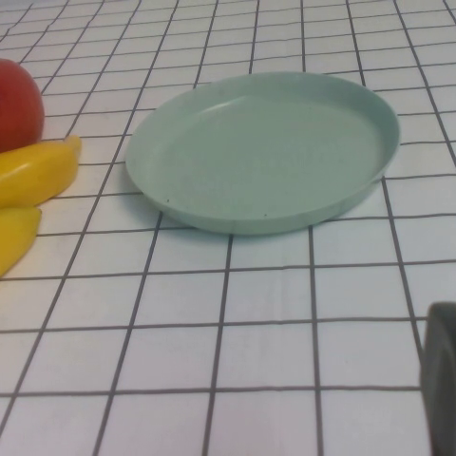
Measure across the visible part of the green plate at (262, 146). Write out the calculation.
Physical size ≈ 18.8 cm
Opposite edges: (125, 153), (395, 153)
Size in the image = 395 - 125 = 270 px
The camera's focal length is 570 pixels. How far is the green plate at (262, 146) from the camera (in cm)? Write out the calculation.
Distance from the camera = focal length × physical size / size in the image = 570 × 18.8 / 270 = 39.7 cm
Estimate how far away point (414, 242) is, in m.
0.34
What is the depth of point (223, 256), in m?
0.35
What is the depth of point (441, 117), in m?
0.45
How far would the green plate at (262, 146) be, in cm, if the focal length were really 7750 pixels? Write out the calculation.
Distance from the camera = focal length × physical size / size in the image = 7750 × 18.8 / 270 = 539.6 cm
